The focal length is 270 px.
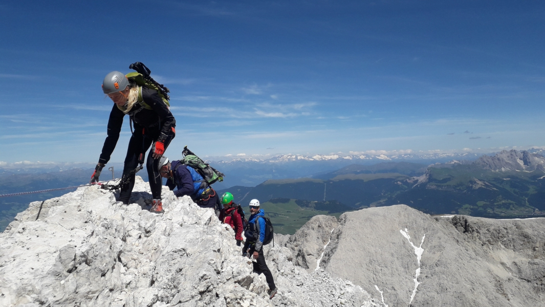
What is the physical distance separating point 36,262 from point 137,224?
10.4 ft

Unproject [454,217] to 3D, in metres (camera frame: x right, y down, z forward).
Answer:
(20.83, 7.31, 30.61)

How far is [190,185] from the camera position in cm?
1038

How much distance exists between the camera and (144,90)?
738 cm

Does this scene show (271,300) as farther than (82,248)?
Yes

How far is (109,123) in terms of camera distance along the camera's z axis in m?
7.99

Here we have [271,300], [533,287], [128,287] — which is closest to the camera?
[128,287]

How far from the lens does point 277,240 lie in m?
34.0

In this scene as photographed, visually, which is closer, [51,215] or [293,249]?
[51,215]

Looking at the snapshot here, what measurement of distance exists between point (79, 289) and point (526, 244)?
35.0 metres

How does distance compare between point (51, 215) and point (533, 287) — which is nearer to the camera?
point (51, 215)

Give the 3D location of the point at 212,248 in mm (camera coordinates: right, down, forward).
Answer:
(-1728, 2716, 7637)

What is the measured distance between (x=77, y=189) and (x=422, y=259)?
95.1ft

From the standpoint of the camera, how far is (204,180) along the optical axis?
11.1 meters

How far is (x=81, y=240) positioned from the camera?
5676 mm

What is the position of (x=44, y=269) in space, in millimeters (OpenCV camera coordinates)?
(-4042, 2057, 4738)

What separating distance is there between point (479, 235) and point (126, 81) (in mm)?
34303

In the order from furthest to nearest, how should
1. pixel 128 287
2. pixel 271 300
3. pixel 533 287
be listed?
pixel 533 287
pixel 271 300
pixel 128 287

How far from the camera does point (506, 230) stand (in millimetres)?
26422

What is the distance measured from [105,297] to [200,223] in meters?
3.85

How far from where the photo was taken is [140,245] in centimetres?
754

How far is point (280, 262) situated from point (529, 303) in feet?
72.4

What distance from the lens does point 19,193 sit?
665 centimetres
